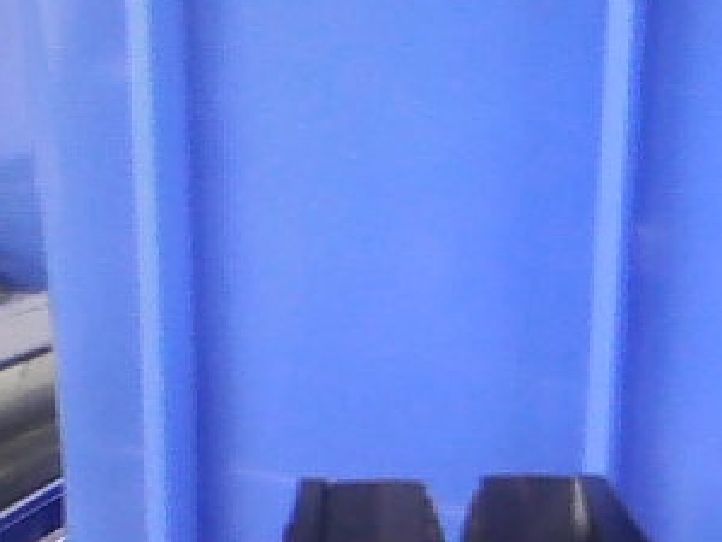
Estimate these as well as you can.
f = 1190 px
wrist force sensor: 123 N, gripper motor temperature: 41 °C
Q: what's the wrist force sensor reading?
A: 123 N
Q: Could you check if point (179, 528) is closer to the camera than 330 mm? Reply YES or NO.
A: YES
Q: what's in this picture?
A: a close-up of a smooth blue surface with vertical ridges, with two dark gripper fingers at the bottom and a bit of background at the left edge.
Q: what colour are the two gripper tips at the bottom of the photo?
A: they're black.
Q: Based on this photo, what's the distance between point (379, 350) and the blue bin wall near (672, 131), in mm? Use a full sentence.
A: Measured point to point, point (379, 350) and the blue bin wall near (672, 131) are 59 mm apart.
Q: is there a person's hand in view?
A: no, there isn't.
Q: Range to point (379, 350), in mm? Use a full sentence.
A: Along the camera's viewing axis, point (379, 350) is 192 mm out.
